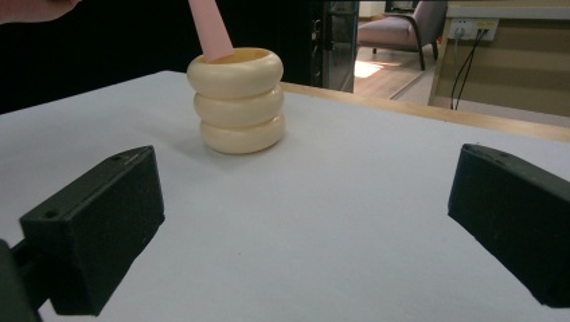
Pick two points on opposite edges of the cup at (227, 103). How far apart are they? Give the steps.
Physical size: about 9.6 cm
Edges: (195, 109), (282, 93)
Apparent size = sqrt((282 - 195)^2 + (109 - 93)^2) = 88 px
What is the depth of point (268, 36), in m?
1.375
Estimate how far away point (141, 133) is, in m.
0.390
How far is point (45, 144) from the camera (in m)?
0.377
